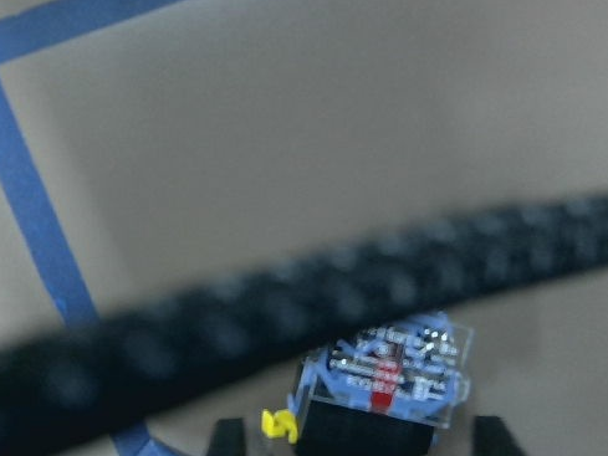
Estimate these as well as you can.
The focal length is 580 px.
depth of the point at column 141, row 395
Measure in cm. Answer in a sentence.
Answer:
The photo places the point at column 141, row 395 at a depth of 14.7 centimeters.
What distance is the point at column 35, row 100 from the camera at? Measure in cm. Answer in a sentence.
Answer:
Relative to the camera, the point at column 35, row 100 sits at a depth of 14.3 centimeters.
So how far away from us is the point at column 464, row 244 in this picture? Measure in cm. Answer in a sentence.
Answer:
The point at column 464, row 244 lies at roughly 15.3 centimeters from the camera.
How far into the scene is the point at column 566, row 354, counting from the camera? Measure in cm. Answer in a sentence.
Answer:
From where the picture was taken, the point at column 566, row 354 is about 15.8 centimeters away.
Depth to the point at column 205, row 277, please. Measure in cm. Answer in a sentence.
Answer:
The camera is separated from the point at column 205, row 277 by 14.9 centimeters.
